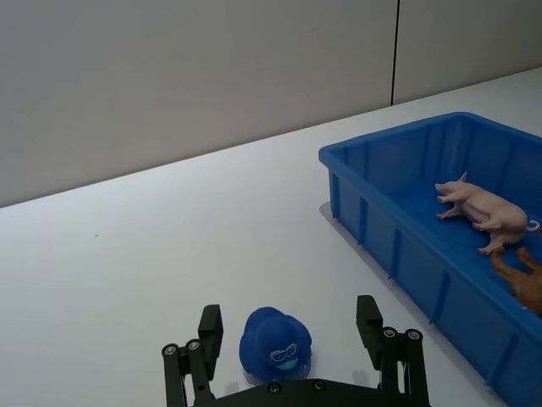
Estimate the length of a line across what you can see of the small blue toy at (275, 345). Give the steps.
Real span ≈ 4.5 cm
Edges: (239, 345), (311, 345)
Span in pixels = 311 - 239 = 72 px
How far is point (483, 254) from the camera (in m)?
0.28
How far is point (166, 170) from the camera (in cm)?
45.7
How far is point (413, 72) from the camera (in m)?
0.59
